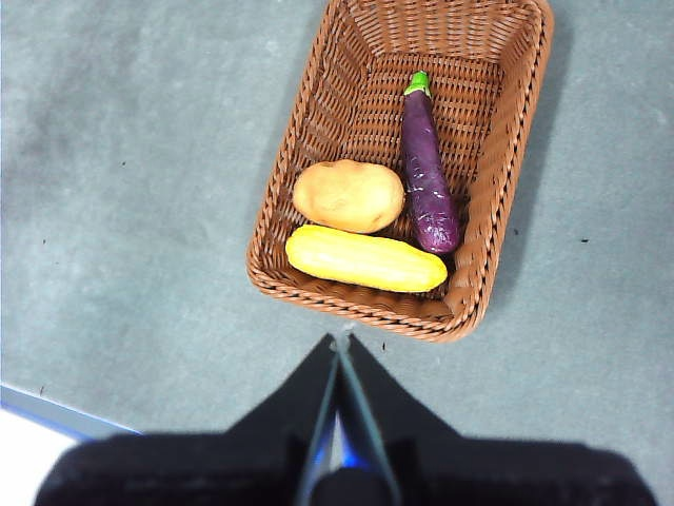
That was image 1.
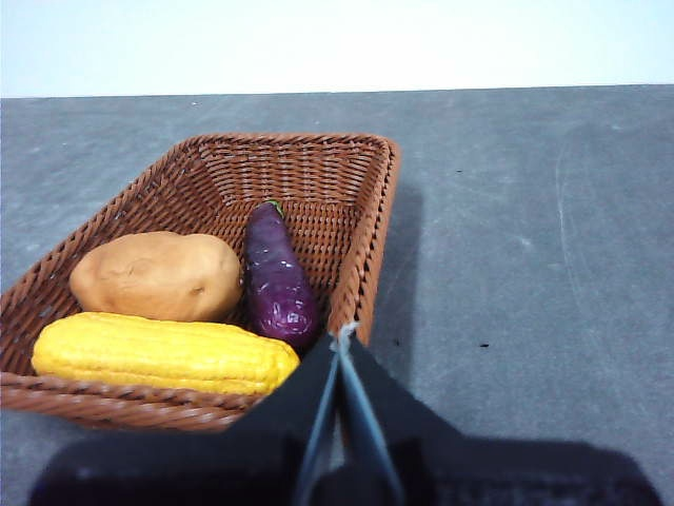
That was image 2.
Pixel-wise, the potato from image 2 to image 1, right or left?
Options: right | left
right
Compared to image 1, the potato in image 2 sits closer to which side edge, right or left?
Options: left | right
left
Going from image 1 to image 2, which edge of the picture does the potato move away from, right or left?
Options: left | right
right
